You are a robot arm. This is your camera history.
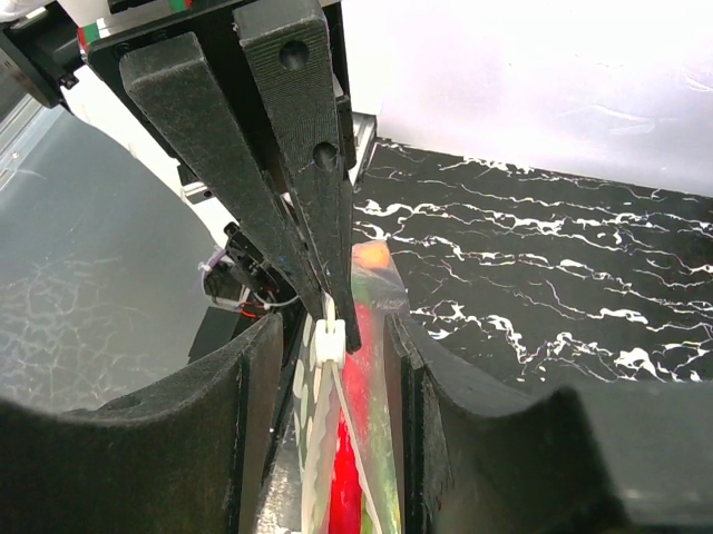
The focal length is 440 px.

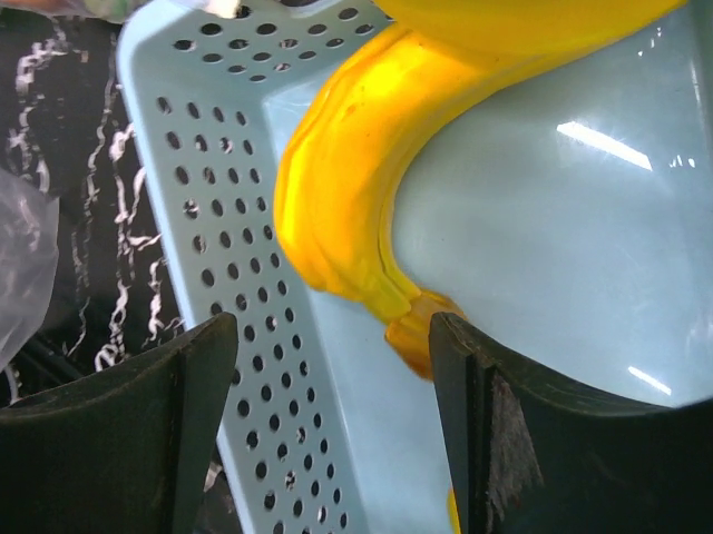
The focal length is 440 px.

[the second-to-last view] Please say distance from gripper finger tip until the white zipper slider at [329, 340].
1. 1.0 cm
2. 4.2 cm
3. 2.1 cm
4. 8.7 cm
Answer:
3. 2.1 cm
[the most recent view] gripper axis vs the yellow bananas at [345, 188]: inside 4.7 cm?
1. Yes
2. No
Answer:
1. Yes
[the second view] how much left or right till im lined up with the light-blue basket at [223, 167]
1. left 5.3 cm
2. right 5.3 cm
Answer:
1. left 5.3 cm
